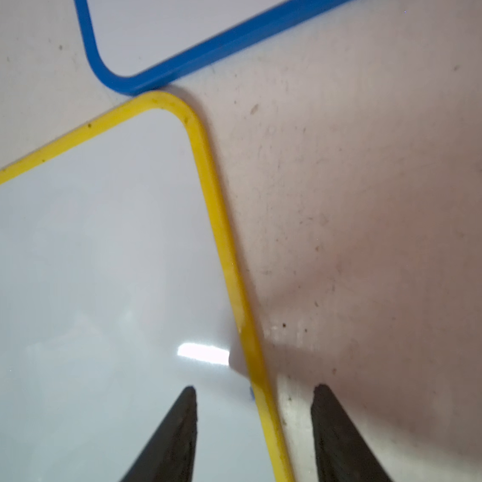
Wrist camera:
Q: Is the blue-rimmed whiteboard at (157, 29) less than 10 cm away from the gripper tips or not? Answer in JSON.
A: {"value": false}
